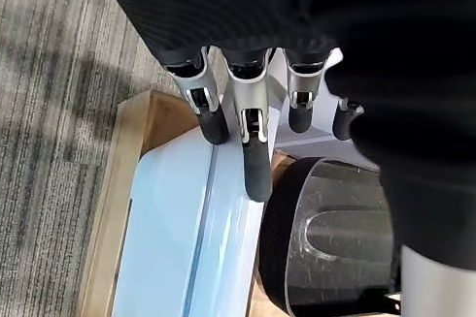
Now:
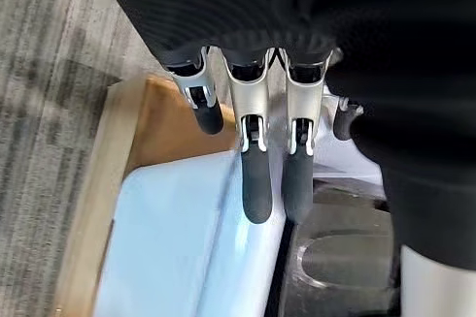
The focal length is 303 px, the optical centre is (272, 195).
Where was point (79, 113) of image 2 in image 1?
[92, 131]
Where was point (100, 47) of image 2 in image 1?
[109, 67]
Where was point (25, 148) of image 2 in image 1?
[44, 167]
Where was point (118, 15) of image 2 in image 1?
[124, 36]
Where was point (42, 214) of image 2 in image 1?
[62, 228]
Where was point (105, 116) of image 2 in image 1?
[116, 133]
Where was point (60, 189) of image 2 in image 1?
[78, 203]
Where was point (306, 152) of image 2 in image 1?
moved
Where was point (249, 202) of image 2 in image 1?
moved
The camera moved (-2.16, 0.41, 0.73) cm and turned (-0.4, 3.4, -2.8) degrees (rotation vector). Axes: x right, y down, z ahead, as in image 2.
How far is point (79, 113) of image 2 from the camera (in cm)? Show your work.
In image 1: (92, 131)
Lens distortion: small
With the camera's turn undone = (92, 131) rotated by (0.4, -3.4, 2.8) degrees = (70, 117)
Shift in x = 70 - 79 = -9 px, too small to triangulate
Depth ≈ 56.5 cm
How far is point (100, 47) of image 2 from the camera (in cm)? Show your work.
In image 1: (109, 67)
Lens distortion: small
With the camera's turn undone = (109, 67) rotated by (0.4, -3.4, 2.8) degrees = (91, 51)
Shift in x = 91 - 100 = -9 px, too small to triangulate
Depth ≈ 57.4 cm
